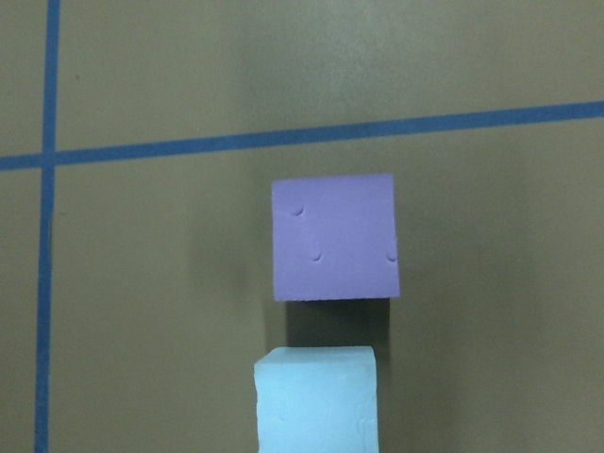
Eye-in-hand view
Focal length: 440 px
<question>what is distance of the spot at (533, 59) to the camera
Answer in centimetres.</question>
<answer>27.2</answer>
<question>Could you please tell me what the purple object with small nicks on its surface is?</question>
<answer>It is a block with a square face.</answer>
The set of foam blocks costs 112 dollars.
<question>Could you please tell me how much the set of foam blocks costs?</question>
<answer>The set of foam blocks costs 112 dollars.</answer>
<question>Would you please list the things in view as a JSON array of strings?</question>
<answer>["purple block", "light blue block", "blue lines", "brownish-grey surface"]</answer>
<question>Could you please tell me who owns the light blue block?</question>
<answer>I can't tell from the photo.</answer>
